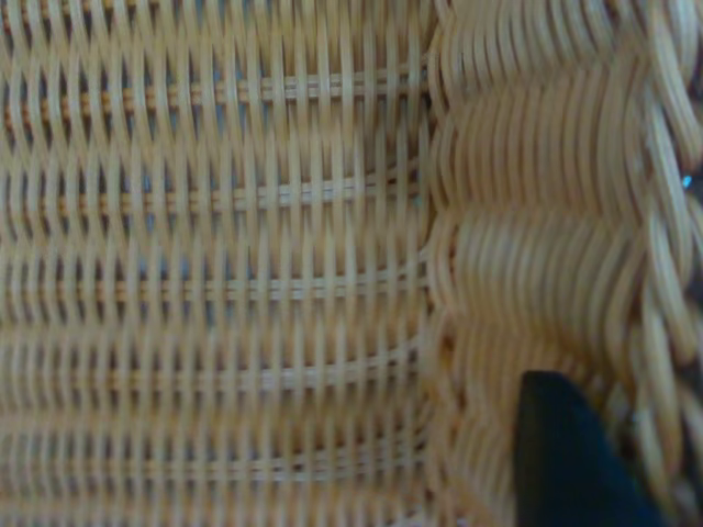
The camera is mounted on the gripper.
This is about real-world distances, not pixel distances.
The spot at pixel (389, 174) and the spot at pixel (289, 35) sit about 4.6 cm from each other.
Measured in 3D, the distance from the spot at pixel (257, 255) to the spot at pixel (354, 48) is 6.2 cm.
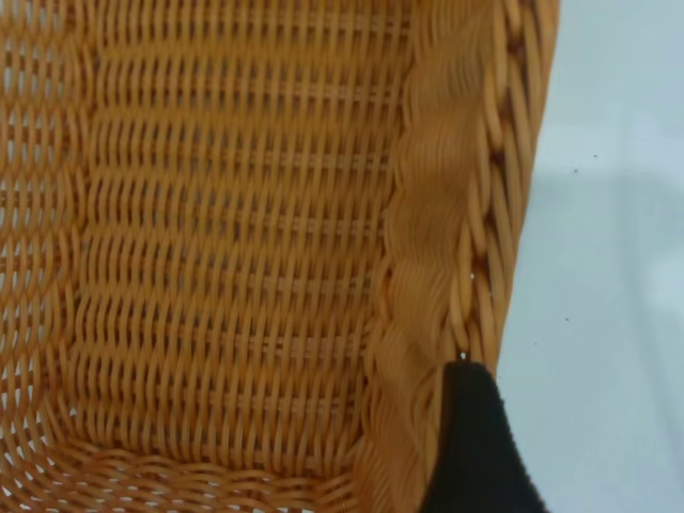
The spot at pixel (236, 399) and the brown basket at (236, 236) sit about 6.3 cm from each other.
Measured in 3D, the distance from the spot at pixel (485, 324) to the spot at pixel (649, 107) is 11.6 cm.
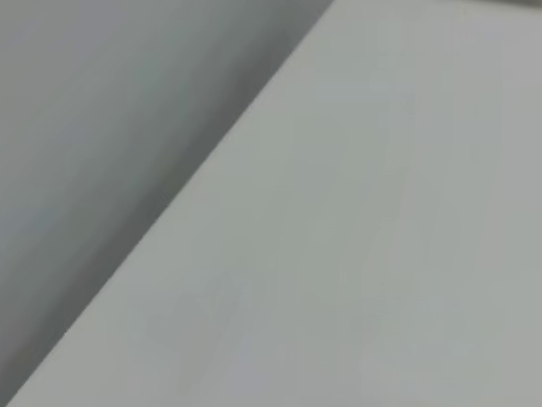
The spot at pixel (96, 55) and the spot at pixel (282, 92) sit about 15.4 cm from each other.
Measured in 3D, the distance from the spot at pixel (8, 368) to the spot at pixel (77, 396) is 11.2 cm.
